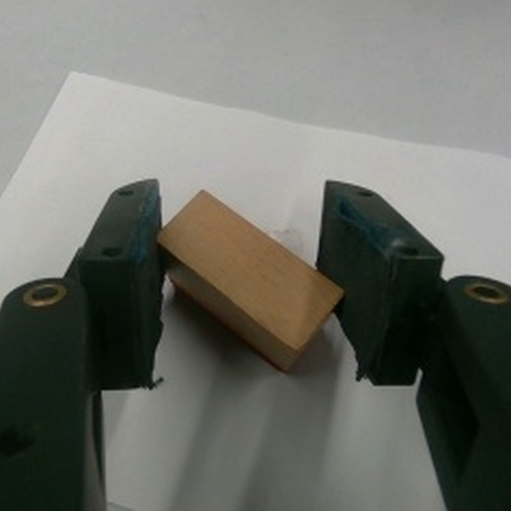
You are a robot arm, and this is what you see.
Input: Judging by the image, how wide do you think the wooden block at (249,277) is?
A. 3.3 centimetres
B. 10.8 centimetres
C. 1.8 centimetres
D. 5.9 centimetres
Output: C
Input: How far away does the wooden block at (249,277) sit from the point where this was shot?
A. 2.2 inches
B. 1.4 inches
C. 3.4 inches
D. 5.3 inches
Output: C
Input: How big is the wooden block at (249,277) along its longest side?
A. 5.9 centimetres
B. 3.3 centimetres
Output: B
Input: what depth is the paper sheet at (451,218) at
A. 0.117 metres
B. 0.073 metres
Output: A
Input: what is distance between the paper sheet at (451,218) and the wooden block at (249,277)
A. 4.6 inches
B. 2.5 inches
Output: B
